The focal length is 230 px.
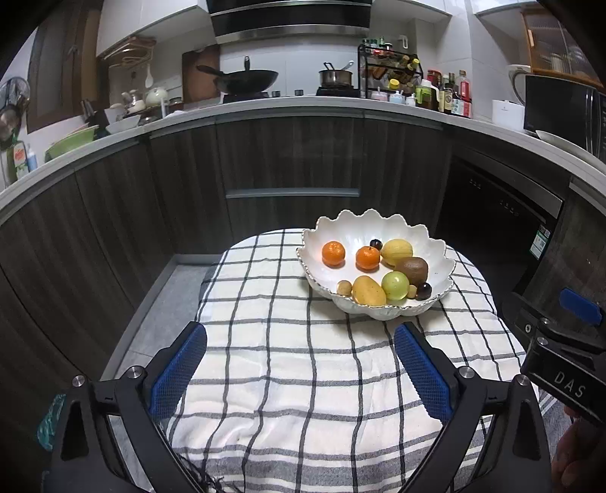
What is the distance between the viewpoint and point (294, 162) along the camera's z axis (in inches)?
35.19

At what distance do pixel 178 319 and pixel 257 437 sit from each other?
2.923ft

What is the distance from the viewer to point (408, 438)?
0.625 feet

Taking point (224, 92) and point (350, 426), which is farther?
point (224, 92)

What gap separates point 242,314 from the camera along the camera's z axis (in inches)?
14.35

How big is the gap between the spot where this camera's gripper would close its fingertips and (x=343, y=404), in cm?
18.8

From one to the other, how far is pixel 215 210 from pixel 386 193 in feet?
2.570

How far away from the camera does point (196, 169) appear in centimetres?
90.9

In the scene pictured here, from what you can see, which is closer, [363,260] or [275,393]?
[275,393]

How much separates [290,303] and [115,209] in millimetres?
836

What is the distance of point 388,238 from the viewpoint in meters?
0.491

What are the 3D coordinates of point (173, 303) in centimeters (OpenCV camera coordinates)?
(-62.1, 22.4, 100.7)

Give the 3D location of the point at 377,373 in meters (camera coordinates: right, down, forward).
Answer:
(0.103, 0.154, 0.272)

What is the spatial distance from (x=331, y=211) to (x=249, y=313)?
0.746m

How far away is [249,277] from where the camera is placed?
0.439m

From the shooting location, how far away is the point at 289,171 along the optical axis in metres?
0.919

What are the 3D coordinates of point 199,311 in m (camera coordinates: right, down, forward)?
(-0.172, 0.092, 0.365)

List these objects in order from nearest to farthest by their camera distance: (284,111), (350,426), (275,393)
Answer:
(350,426), (275,393), (284,111)

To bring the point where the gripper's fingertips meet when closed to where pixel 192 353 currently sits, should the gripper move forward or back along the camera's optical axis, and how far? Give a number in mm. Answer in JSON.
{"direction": "back", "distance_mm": 42}

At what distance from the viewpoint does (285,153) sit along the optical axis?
34.34 inches

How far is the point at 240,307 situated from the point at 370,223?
1.078 feet

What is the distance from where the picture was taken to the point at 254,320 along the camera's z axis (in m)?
0.355

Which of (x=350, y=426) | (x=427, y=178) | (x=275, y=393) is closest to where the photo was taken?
(x=350, y=426)

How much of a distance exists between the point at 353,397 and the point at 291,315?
0.532ft

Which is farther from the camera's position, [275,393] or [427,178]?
[427,178]

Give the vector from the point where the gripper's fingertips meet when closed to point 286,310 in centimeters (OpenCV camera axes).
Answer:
(-2.2, 5.0, 24.1)

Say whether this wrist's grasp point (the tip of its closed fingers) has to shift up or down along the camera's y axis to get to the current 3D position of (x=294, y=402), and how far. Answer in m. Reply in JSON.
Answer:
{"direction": "down", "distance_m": 0.139}
